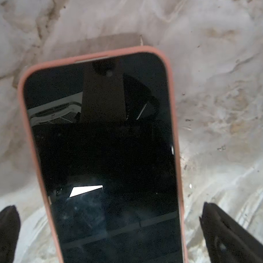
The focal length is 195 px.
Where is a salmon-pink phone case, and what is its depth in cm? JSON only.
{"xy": [21, 81], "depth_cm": 10.1}
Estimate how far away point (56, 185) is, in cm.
11.1
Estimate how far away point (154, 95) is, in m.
0.104
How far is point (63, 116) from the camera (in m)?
0.104
